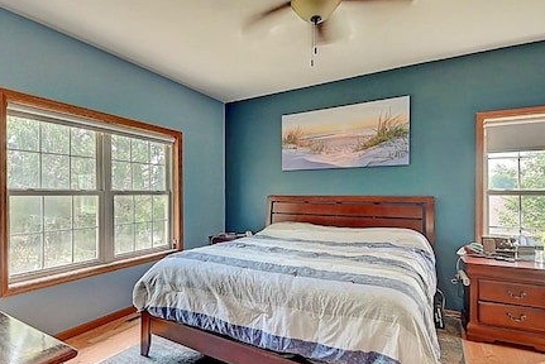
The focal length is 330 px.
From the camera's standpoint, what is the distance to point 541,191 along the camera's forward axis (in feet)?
10.6

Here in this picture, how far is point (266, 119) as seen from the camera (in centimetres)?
462

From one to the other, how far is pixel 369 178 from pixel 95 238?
9.95ft

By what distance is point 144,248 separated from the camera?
11.9 feet

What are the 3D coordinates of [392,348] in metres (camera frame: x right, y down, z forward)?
(0.55, 0.77, 1.50)

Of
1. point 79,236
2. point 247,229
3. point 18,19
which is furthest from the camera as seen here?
point 247,229

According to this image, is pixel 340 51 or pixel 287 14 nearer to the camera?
pixel 287 14

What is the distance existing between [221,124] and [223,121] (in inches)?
2.0

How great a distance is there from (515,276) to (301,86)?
3.00m

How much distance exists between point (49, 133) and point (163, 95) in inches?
54.2

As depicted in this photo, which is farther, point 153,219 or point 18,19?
point 153,219

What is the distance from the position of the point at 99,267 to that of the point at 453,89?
3962 mm

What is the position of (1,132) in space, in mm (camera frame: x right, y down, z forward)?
(-2016, -368, 2316)

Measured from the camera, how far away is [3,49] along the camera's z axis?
2373 millimetres

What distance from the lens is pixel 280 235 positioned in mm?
3464

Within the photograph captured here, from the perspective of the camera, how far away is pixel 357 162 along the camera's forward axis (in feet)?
12.9

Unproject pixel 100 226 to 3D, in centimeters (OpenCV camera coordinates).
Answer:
(-172, 45, 311)

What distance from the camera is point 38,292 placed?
2.49 m

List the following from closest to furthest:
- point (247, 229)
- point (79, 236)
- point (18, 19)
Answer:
point (18, 19), point (79, 236), point (247, 229)

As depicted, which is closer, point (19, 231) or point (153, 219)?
point (19, 231)

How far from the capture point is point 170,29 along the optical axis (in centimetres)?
274

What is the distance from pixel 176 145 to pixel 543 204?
3836 millimetres

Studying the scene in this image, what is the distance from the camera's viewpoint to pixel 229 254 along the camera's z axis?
8.05ft
